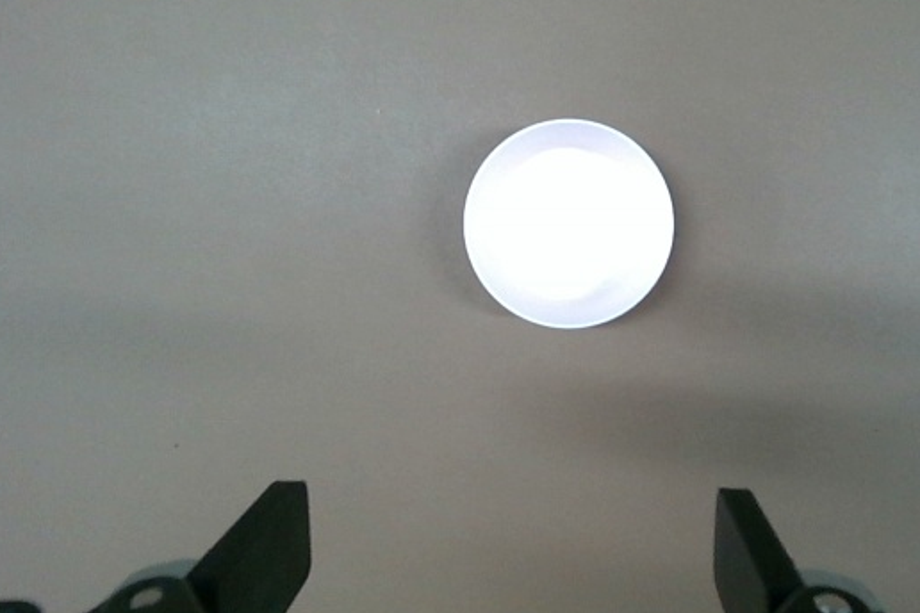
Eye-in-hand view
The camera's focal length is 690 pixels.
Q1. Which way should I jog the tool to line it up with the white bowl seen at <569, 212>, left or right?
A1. Right

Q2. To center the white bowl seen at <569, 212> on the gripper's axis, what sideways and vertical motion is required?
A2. Right by 1.8 centimeters, up by 7.2 centimeters

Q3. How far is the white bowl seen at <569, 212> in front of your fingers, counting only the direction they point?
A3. 27.6 centimeters

